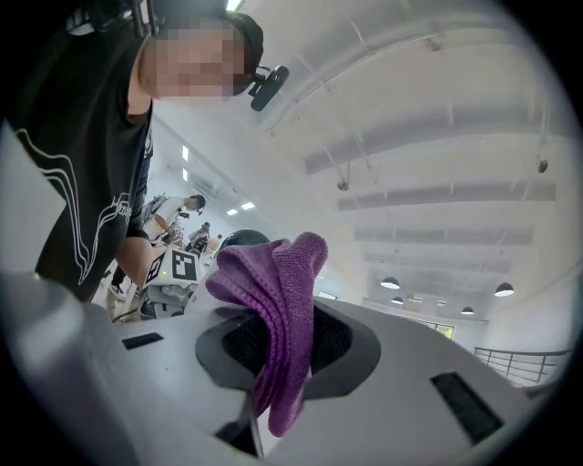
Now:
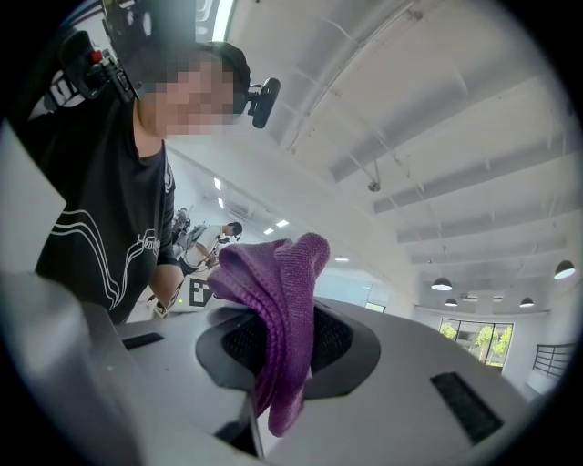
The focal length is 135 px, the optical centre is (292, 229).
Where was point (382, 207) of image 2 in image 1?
[346, 206]
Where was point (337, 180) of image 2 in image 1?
[309, 173]
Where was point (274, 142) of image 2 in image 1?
[255, 121]
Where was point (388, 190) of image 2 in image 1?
[355, 191]
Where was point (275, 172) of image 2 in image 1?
[250, 152]
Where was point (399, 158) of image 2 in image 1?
[371, 165]
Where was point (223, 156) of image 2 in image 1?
[199, 124]
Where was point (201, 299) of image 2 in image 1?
[183, 272]
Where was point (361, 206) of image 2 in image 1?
[327, 201]
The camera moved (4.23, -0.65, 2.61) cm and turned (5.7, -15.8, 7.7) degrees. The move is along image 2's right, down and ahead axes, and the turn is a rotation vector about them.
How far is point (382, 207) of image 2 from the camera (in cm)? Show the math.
Same point in image 1: (346, 206)
Lens distortion: too large to triangulate
Estimated depth ≈ 351.0 cm
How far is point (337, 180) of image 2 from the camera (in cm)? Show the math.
Same point in image 1: (309, 173)
Lens distortion: small
Corrected for the turn = (309, 173) rotated by (-5.7, 15.8, -7.7) degrees = (340, 181)
Shift in x = 340 − 337 = 3 px, too small to triangulate
Estimated depth ≈ 320.1 cm
